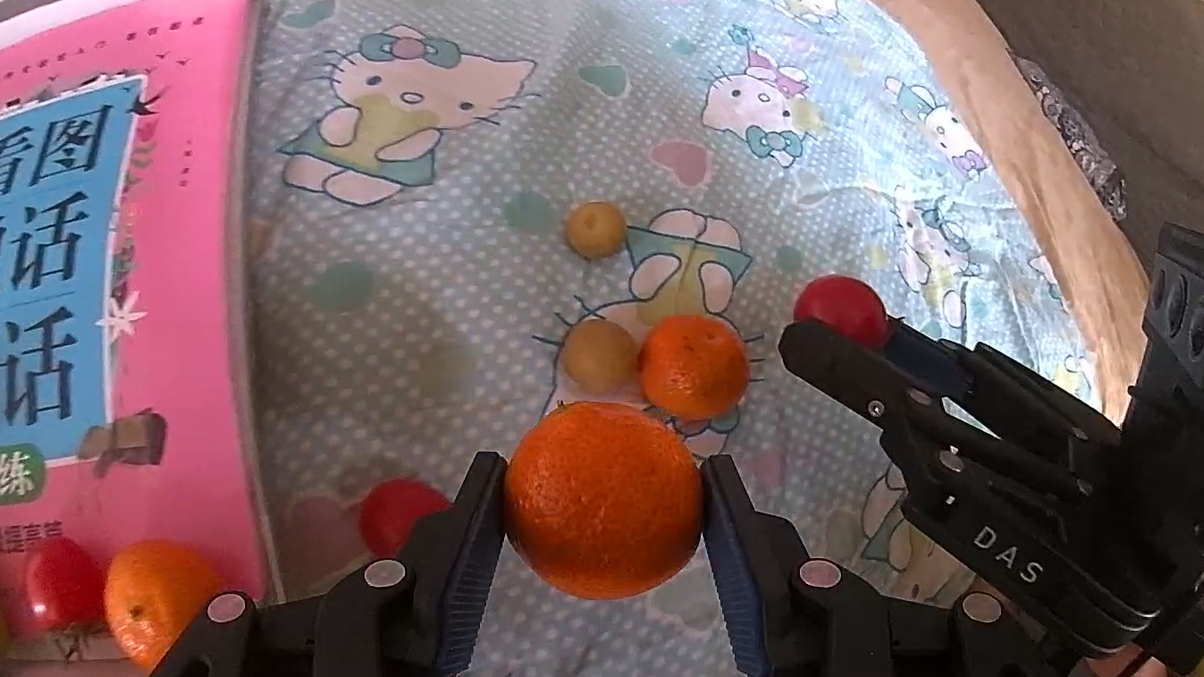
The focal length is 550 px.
Hey, how wide's the small orange at x=602, y=486, in m? No need to be exact. Tell me briefly. -> The small orange at x=602, y=486: about 0.04 m.
Distance, the small red tomato at x=389, y=511 to the small orange at x=602, y=486, in m? No need to be exact. Tell me briefly. -> 0.08 m
Between the small orange at x=602, y=486 and the small red tomato at x=389, y=511, which is further from where the shot was taken? Tell me briefly. -> The small red tomato sits farther back.
